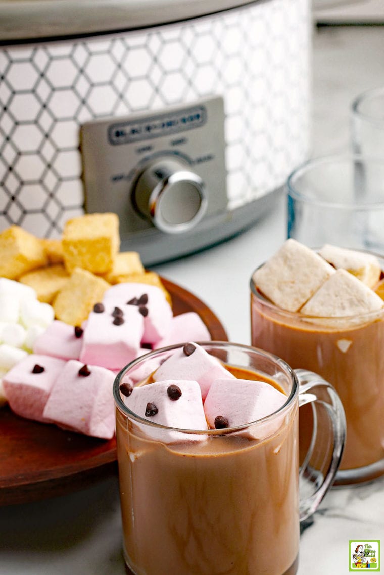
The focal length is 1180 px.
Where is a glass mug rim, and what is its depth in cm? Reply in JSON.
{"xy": [217, 345], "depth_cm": 55.5}
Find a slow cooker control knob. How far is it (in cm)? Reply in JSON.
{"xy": [170, 196], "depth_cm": 74.4}
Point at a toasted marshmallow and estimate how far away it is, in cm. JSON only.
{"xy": [292, 275], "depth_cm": 57.8}
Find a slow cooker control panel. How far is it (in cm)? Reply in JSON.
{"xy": [157, 168], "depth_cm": 73.6}
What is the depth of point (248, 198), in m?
0.811
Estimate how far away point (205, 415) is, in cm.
51.4
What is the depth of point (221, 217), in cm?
80.1
